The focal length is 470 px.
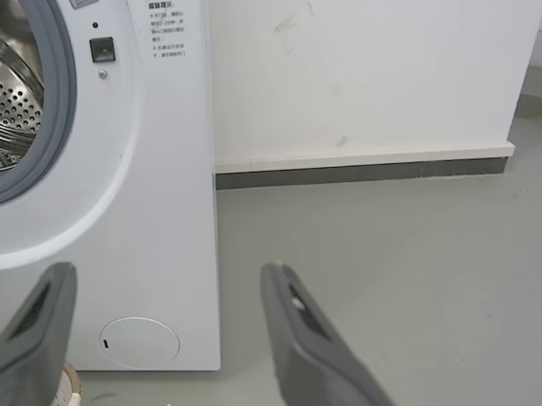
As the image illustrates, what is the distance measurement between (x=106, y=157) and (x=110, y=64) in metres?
0.098

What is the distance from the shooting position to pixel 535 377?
2.407 feet

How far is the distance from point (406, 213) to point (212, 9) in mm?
590

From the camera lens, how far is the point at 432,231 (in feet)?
3.421

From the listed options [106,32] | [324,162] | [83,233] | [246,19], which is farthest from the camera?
[324,162]

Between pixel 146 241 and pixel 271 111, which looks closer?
pixel 146 241

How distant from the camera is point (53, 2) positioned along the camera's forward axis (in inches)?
16.19

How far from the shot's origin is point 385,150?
46.39 inches

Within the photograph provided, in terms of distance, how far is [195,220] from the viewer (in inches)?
20.60

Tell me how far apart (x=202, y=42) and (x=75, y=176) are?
202 millimetres

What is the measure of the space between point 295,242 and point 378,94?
372 millimetres

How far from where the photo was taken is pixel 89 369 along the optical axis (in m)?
0.641

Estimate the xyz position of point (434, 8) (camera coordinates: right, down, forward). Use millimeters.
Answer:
(307, -378, 1046)

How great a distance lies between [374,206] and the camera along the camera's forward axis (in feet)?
3.694

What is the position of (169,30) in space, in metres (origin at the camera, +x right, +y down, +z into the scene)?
(-0.090, -0.152, 0.418)

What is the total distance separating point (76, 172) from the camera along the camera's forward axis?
1.622ft

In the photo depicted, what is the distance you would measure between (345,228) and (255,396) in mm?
475

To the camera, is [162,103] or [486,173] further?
[486,173]

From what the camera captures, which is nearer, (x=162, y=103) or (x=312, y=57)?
(x=162, y=103)

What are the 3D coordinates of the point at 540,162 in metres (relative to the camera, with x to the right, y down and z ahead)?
(0.633, -0.091, 1.305)

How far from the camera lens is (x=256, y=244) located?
3.261 ft

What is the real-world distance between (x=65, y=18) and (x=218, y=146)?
70.4 centimetres

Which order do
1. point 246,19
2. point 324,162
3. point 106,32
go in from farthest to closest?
point 324,162, point 246,19, point 106,32
